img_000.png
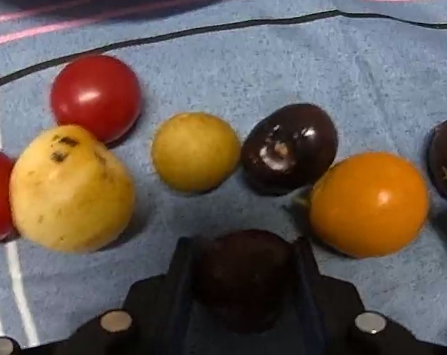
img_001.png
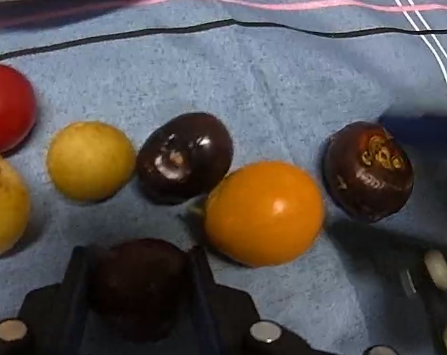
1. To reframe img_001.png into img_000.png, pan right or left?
left
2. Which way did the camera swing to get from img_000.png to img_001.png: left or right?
right
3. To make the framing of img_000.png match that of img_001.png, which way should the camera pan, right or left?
right
